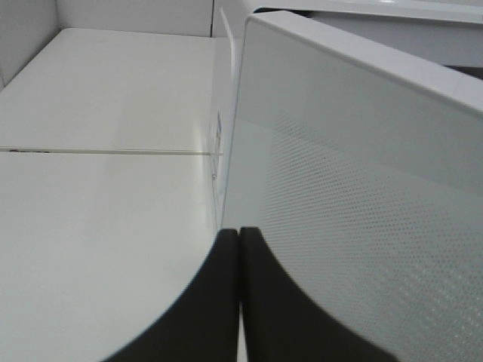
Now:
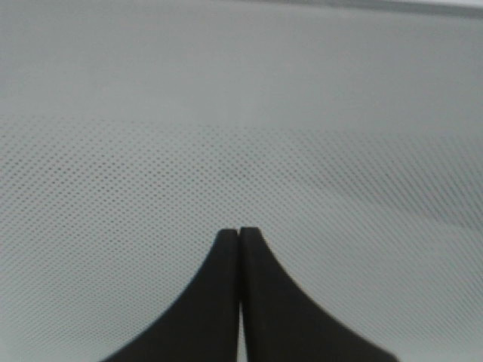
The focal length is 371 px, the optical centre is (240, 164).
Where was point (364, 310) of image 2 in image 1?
out of view
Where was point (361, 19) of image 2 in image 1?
out of view
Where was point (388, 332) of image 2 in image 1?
out of view
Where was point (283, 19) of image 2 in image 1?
out of view
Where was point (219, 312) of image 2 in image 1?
on the gripper
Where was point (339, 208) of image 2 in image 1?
out of view
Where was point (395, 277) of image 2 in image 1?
out of view
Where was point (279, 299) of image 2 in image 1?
on the gripper
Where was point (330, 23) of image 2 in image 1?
out of view
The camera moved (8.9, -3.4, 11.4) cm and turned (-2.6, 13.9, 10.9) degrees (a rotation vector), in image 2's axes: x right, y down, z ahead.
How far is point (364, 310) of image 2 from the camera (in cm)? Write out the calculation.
Match in image 1: out of view, so can't triangulate
Estimated depth ≈ 30.2 cm
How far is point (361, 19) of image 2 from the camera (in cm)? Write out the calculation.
Match in image 1: out of view, so can't triangulate
Estimated depth ≈ 24.0 cm
